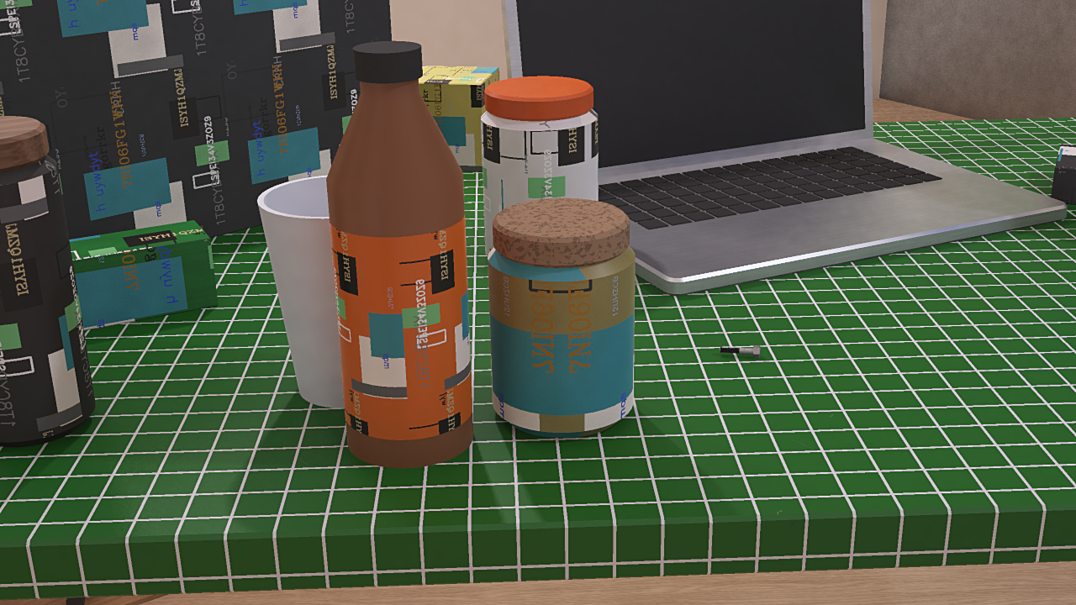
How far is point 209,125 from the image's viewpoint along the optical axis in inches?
35.41

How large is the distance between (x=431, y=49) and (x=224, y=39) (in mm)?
3125

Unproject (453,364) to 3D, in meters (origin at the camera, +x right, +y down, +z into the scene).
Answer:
(-0.039, 0.029, 0.593)

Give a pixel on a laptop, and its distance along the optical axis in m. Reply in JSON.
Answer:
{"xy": [751, 138], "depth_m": 1.061}

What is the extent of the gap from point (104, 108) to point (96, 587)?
1.303 feet

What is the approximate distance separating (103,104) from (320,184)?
0.814ft

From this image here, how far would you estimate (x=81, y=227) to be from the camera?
857 millimetres

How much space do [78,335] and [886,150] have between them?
2.293 feet

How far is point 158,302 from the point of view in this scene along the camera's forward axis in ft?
2.557

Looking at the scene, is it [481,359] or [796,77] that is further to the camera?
[796,77]

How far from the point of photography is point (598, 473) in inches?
23.33

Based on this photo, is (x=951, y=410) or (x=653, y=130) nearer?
(x=951, y=410)

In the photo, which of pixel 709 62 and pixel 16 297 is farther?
pixel 709 62

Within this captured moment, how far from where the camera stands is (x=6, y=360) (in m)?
0.603

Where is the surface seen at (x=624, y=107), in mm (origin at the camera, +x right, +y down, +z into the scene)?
(68, -154, 1005)

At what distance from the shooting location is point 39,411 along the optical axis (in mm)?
617

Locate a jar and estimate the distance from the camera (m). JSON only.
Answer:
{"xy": [537, 144], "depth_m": 0.802}

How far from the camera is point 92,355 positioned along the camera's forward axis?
0.731 meters

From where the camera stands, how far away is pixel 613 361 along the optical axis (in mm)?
614
